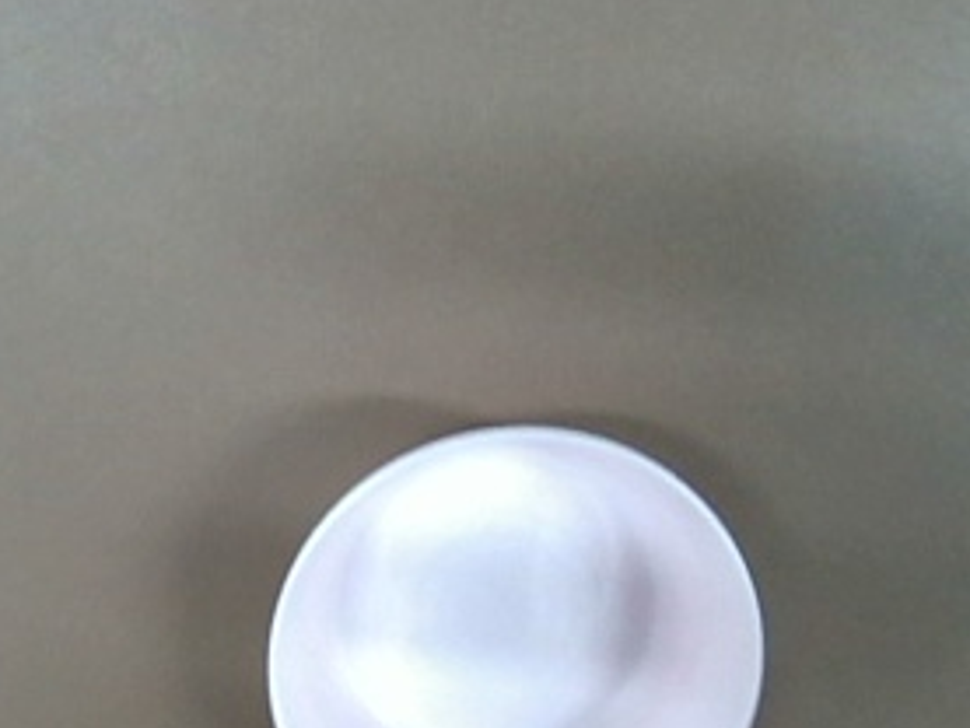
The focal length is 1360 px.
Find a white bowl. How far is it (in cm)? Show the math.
Pixel: (516, 628)
Edges: (271, 661), (761, 661)
Span in the image = 761 - 271 = 490 px
Real span: about 11.8 cm
Depth = focal length * real span / span in the image = 1360 * 11.8 / 490 = 32.8 cm
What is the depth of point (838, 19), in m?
0.322
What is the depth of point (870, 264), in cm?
33.8
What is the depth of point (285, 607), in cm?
32.1
